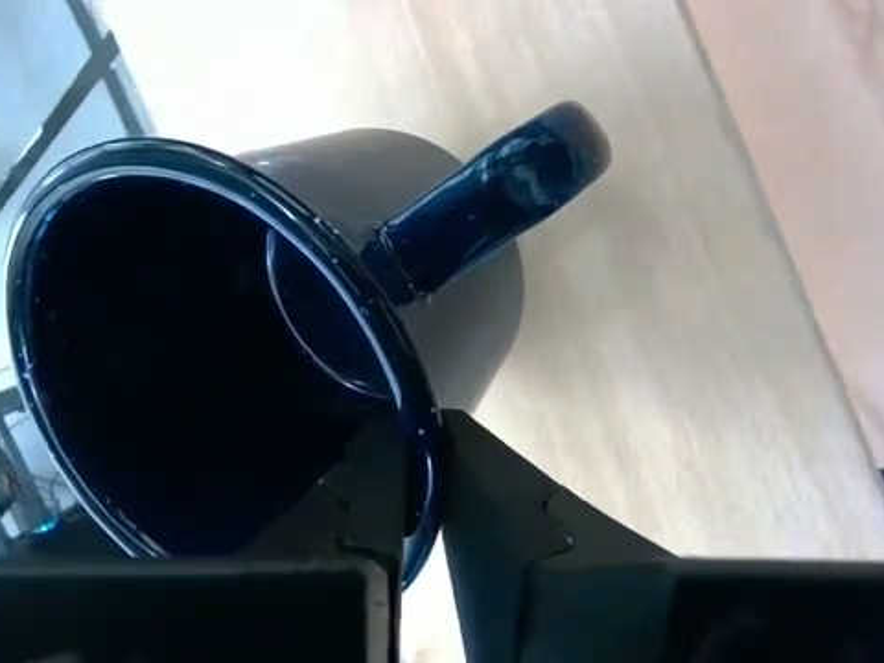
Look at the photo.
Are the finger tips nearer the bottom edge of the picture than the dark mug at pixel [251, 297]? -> Yes.
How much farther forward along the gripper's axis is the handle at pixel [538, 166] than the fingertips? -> 0.3 inches.
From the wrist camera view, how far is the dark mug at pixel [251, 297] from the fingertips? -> 3.1 inches.
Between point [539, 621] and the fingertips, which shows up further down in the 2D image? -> Point [539, 621].
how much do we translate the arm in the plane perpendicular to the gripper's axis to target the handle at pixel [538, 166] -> Right 0.7 inches, up 1.9 inches.
